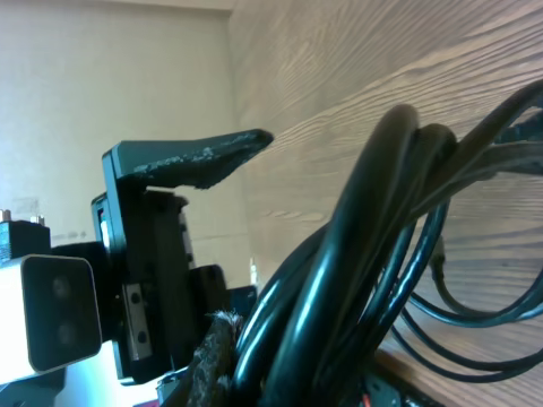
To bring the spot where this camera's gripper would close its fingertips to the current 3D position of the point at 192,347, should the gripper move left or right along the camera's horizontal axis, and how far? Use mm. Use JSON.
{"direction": "left", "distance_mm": 42}

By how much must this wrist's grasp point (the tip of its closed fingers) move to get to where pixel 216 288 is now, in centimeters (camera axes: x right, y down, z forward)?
(-3.1, 1.8, 12.8)

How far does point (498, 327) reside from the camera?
0.324m

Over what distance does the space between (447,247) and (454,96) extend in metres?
0.145

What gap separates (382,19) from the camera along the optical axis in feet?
1.387

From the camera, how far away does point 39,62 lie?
0.883 metres

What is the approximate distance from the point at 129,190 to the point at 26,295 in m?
0.080

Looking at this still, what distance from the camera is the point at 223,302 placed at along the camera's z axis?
0.223 meters

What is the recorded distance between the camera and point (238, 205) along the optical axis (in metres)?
1.042

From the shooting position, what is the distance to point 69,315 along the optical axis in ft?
0.462

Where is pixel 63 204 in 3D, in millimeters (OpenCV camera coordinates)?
(-521, 2, 906)

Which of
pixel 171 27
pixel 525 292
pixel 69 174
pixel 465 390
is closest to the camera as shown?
pixel 525 292

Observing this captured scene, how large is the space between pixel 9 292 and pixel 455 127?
0.357 metres

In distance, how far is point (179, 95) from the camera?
1000 mm

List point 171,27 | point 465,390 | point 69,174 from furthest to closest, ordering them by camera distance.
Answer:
1. point 171,27
2. point 69,174
3. point 465,390

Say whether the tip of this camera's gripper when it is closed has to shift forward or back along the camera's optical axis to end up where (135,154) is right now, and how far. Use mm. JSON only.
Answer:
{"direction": "forward", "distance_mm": 91}

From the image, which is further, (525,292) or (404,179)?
(525,292)

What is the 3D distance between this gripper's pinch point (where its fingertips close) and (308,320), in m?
0.042

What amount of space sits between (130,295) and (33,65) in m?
0.945

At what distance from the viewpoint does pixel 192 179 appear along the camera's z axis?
0.699 ft

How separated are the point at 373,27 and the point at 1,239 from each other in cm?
44.0

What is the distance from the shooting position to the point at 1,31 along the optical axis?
85.7 centimetres

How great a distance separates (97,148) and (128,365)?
869mm

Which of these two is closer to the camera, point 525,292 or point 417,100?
point 525,292

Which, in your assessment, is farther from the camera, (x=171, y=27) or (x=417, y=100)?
(x=171, y=27)

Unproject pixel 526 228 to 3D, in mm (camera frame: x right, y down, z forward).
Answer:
(201, 20, 291)

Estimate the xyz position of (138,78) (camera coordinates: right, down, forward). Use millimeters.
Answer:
(-353, -332, 964)
